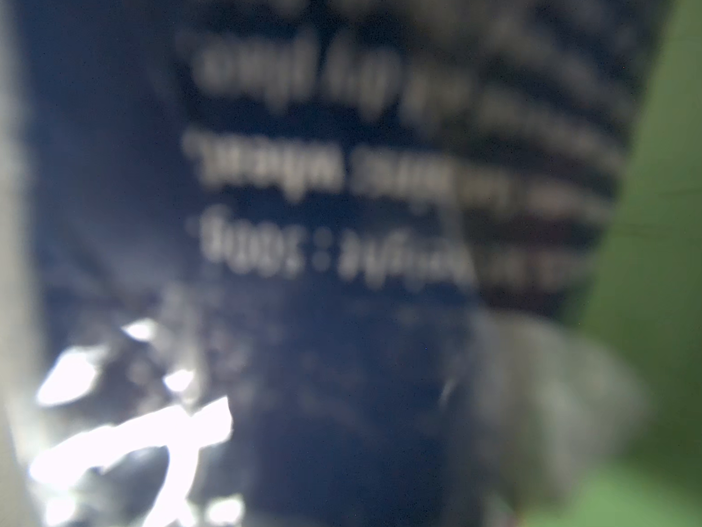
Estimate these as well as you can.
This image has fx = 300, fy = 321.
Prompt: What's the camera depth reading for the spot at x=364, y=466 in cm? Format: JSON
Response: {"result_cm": 11.5}

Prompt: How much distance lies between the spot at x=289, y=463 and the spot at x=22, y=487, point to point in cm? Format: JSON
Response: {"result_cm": 76.7}

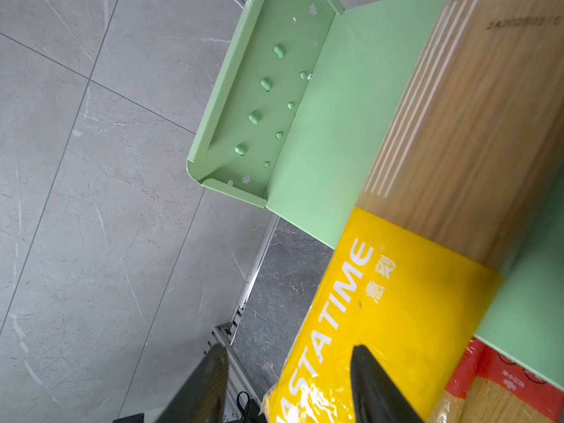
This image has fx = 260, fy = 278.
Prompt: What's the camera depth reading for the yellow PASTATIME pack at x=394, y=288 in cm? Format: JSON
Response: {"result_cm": 11.1}

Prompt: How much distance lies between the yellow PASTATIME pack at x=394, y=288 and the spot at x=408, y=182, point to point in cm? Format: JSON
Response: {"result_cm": 4.7}

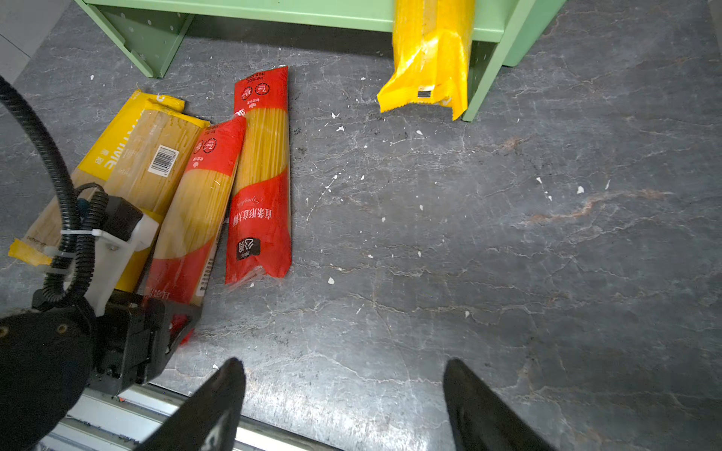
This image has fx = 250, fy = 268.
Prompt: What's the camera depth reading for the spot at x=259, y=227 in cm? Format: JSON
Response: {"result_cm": 29.2}

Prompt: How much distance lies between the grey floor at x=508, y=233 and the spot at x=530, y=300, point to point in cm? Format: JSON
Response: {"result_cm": 7.3}

